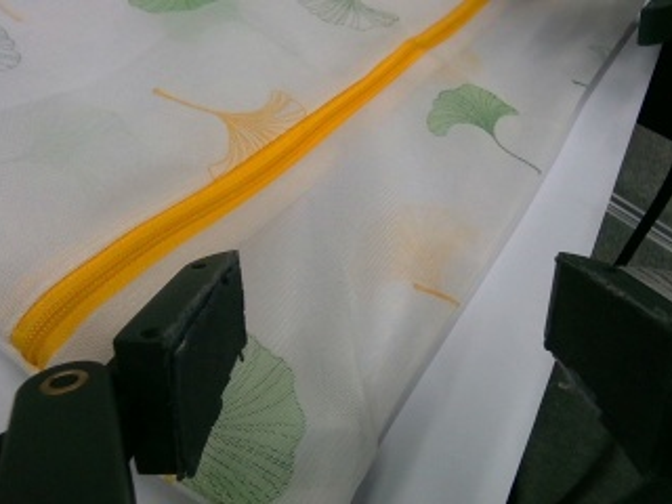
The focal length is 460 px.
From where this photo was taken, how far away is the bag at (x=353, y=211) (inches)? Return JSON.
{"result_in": 6.4}
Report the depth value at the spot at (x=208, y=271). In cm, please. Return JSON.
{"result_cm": 9.0}
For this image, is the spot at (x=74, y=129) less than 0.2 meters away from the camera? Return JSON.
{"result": true}
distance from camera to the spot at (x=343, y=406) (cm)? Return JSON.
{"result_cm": 12.2}
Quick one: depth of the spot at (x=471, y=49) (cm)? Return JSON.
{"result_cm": 23.9}
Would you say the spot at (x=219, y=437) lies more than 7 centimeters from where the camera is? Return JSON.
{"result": true}
